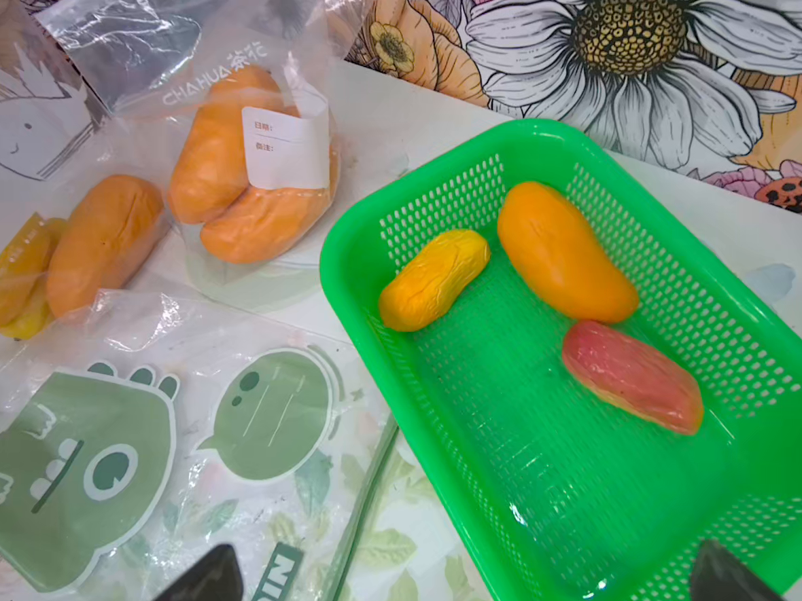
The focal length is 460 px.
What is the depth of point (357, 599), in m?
0.35
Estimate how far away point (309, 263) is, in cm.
47.5
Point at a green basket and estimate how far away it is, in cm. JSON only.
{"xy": [438, 186], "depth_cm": 41.2}
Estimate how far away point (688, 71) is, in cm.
42.6
